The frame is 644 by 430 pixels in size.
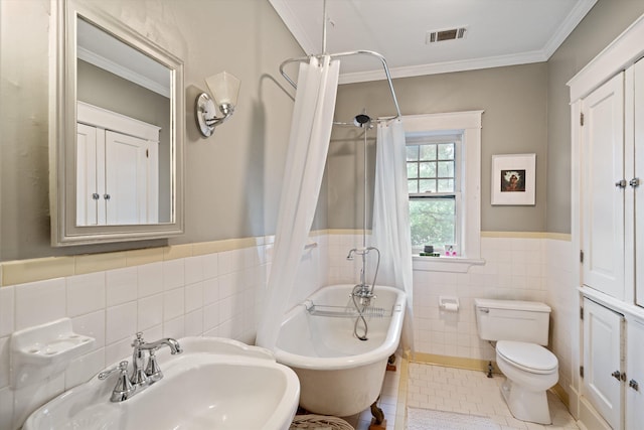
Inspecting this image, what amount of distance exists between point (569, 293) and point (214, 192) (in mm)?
2561

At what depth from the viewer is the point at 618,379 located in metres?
1.73

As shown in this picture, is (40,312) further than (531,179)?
No

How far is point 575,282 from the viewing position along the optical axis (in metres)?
2.19

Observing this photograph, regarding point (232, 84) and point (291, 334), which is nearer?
point (232, 84)

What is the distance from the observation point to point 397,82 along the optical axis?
304 centimetres

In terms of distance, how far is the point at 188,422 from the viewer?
1.04 meters

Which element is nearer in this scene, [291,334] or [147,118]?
[147,118]

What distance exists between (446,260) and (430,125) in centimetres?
128

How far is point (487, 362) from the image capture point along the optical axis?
2.77 meters

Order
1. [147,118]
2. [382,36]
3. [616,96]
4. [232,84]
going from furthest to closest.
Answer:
[382,36]
[616,96]
[232,84]
[147,118]

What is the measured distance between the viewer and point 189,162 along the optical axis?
132cm

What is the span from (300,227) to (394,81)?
218 cm

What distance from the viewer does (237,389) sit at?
1135 millimetres

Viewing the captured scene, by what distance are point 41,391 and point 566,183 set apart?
3054 mm

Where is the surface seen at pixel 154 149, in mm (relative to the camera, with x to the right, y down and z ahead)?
(-618, -241, 1143)

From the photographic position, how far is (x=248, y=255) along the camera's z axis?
1726 mm

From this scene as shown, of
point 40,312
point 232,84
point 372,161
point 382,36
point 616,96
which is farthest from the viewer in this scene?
point 372,161

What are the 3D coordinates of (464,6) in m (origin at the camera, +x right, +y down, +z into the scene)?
(0.97, -1.42, 2.11)

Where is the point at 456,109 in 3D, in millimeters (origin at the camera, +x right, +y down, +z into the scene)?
(1252, -984, 2885)

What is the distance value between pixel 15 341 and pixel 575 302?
292cm

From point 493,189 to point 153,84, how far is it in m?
2.72

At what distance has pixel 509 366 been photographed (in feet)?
7.12
